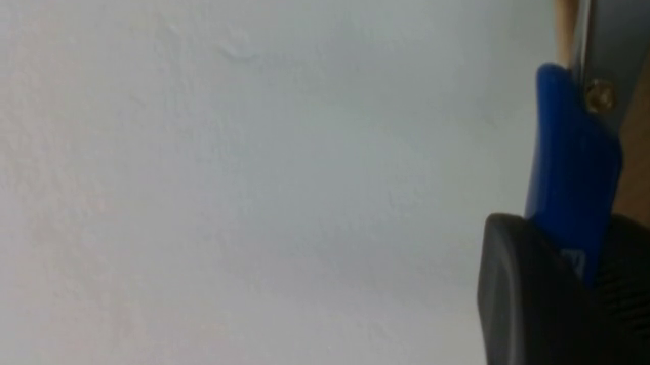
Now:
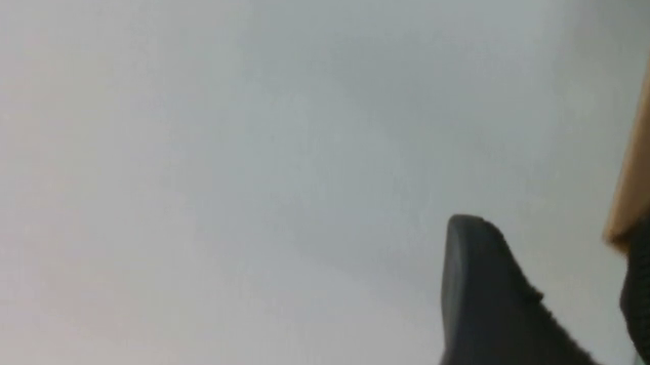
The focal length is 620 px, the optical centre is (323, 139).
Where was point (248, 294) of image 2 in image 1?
out of view
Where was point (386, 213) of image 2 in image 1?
[346, 330]
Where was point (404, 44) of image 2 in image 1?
[311, 155]
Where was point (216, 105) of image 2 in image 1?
[132, 268]
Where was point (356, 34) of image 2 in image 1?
[256, 159]
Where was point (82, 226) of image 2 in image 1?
out of view
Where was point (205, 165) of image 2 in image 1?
[139, 332]
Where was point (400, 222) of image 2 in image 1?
[365, 334]
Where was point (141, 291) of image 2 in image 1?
out of view
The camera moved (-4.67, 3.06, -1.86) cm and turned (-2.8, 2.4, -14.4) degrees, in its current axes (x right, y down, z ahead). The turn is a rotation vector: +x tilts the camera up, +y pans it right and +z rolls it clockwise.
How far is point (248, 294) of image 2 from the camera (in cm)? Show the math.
Same point in image 1: out of view, so can't triangulate
Depth by eye: about 27.9 cm
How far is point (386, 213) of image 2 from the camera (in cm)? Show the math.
Same point in image 1: (346, 330)
Lens distortion: small
Corrected for the turn = (346, 330) rotated by (2.8, -2.4, 14.4) degrees = (276, 294)
Shift in x = 276 - 386 = -110 px
Pixels from centre = 276 - 323 = -47 px
Depth = (focal length * move right - pixels from centre * move ahead) / shift = (620 * (-4.67) - (-47) * (-1.86)) / (-110) = (-2895.4 - 87.42) / (-110) = -2982.82 / (-110) = 27.1 cm
